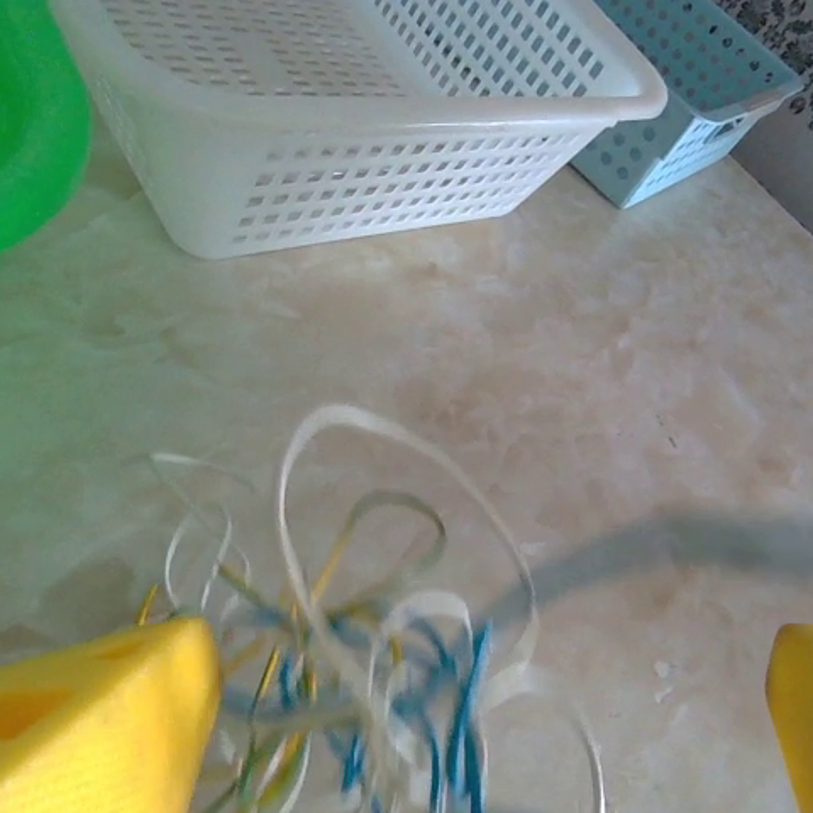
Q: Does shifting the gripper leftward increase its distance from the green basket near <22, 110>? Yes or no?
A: No.
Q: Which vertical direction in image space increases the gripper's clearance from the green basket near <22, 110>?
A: down
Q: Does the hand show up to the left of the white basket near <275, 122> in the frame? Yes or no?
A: No.
